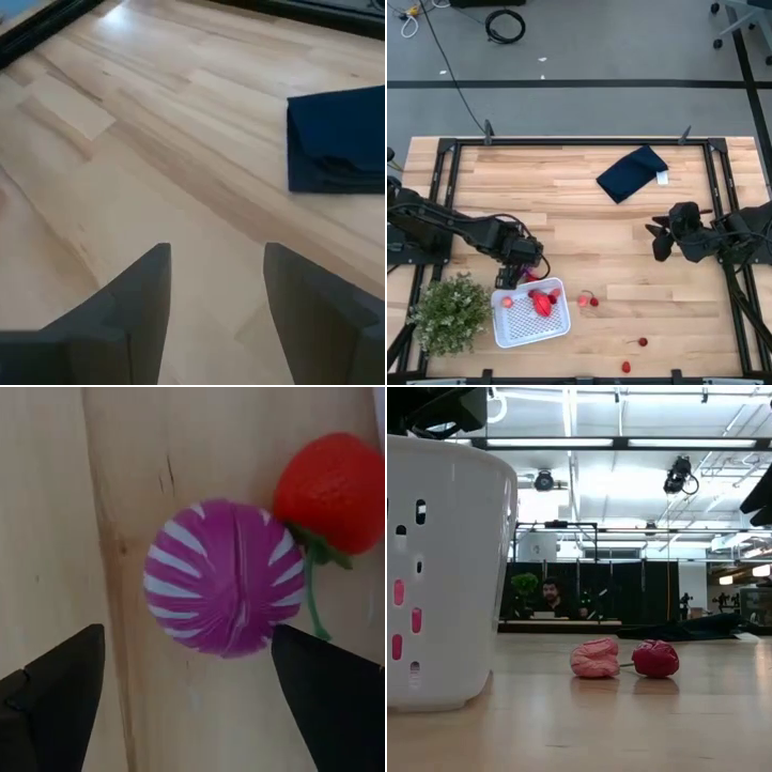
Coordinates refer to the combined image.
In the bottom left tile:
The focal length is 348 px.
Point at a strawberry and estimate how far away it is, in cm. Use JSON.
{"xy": [338, 492], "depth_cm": 10.8}
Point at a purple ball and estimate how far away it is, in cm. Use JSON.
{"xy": [224, 578], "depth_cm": 10.7}
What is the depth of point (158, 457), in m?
0.139
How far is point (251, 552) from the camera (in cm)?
10.7
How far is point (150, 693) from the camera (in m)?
0.164
